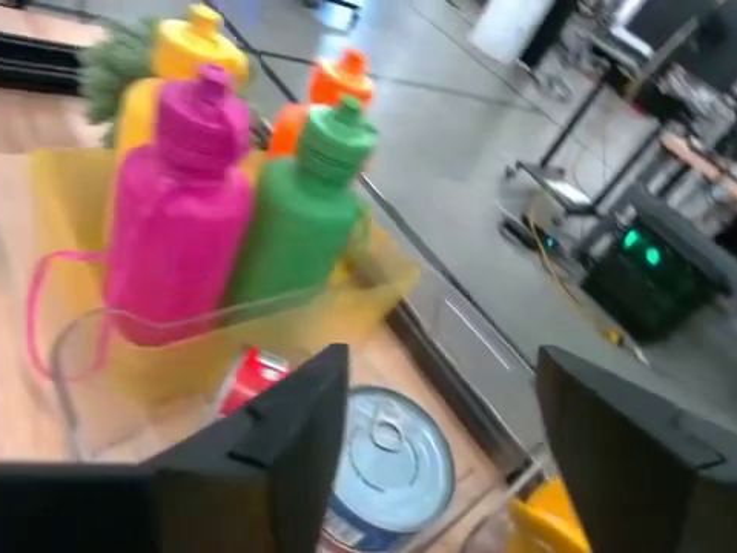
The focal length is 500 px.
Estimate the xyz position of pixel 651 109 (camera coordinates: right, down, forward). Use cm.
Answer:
(166.3, -97.7, 282.5)

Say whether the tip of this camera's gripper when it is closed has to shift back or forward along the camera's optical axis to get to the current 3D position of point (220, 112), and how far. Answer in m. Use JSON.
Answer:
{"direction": "forward", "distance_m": 0.142}

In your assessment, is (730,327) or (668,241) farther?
(730,327)

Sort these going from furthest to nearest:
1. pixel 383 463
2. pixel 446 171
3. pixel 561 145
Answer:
pixel 561 145 > pixel 446 171 > pixel 383 463

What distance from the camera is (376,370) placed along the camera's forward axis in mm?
426

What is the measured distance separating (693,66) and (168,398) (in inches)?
130.44

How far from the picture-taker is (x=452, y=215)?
2722 mm

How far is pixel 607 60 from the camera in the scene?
2978 mm

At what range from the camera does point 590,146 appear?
356.3 cm

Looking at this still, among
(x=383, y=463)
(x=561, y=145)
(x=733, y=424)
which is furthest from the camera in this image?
(x=561, y=145)

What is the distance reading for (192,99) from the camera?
0.25m

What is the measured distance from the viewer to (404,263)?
0.44 meters

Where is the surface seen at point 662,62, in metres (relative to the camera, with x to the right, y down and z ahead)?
(1.671, -1.216, 2.730)

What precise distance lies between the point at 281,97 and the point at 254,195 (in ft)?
9.22

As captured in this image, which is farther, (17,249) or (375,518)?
(17,249)

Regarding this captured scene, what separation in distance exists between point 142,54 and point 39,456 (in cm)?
28.0

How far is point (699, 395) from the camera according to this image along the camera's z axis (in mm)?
2404

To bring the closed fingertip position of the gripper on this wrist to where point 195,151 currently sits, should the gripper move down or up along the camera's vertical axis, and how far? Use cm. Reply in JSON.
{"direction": "up", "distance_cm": 8.1}

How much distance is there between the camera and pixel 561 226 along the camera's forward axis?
10.491ft

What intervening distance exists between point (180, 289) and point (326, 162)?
0.11 metres

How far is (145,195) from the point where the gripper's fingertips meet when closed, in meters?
0.21

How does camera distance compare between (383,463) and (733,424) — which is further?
(733,424)

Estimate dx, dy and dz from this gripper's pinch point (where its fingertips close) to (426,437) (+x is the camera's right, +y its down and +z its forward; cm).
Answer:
(1.8, 7.7, 18.7)

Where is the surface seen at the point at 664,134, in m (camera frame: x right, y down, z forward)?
(1.632, -0.784, 2.654)

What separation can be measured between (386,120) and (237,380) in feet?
10.66

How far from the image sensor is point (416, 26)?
5.38 m

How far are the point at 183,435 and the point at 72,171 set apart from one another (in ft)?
0.67
